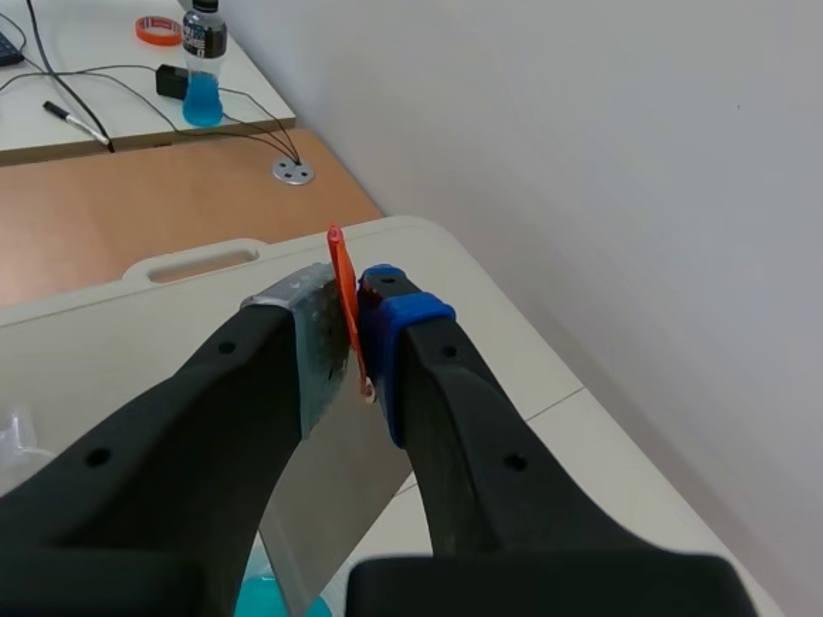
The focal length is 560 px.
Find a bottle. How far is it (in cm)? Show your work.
Pixel: (203, 27)
Edges: (186, 58), (223, 58)
Apparent size = 223 − 186 = 37 px
Physical size ≈ 5.9 cm
Depth = focal length × physical size ÷ apparent size = 560 × 5.9 ÷ 37 = 89.3 cm
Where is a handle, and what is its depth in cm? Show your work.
Pixel: (155, 270)
Edges: (123, 278), (267, 245)
Apparent size = √((267 − 123)² + (278 − 245)²) = 148 px
Physical size ≈ 13.0 cm
Depth = focal length × physical size ÷ apparent size = 560 × 13.0 ÷ 148 = 49.2 cm
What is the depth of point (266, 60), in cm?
114.7
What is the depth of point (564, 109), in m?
0.632
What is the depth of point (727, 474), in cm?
58.4
